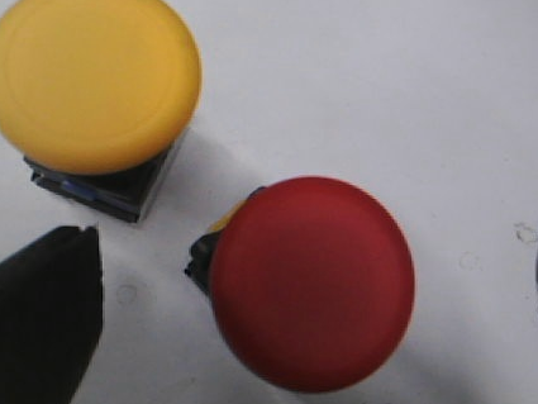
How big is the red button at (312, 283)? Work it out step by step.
Actual size ≈ 3.8 cm
Edge pixels: (312, 177), (312, 390)
Size in the image = 390 − 177 = 213 px
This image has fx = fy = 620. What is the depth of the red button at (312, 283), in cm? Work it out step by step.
Distance from the camera = focal length × actual size / size in the image = 620 × 3.8 / 213 = 11.1 cm
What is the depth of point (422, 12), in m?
0.223
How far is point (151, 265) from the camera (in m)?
0.180
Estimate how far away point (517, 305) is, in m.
0.201
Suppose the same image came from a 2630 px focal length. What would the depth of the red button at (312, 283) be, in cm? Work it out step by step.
Distance from the camera = focal length × actual size / size in the image = 2630 × 3.8 / 213 = 46.9 cm
